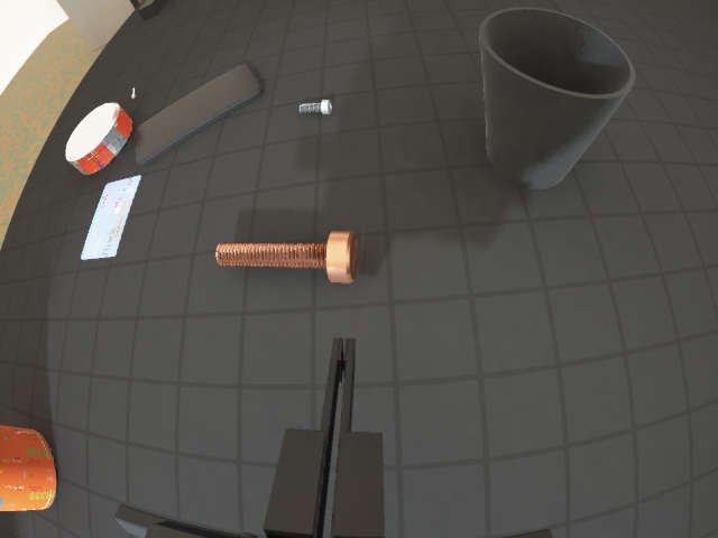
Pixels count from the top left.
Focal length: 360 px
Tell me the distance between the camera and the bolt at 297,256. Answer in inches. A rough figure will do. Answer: 8
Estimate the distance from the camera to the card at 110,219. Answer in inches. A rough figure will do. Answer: 11
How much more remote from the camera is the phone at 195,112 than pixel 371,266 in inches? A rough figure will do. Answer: 3
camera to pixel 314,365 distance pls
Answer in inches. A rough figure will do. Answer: 8
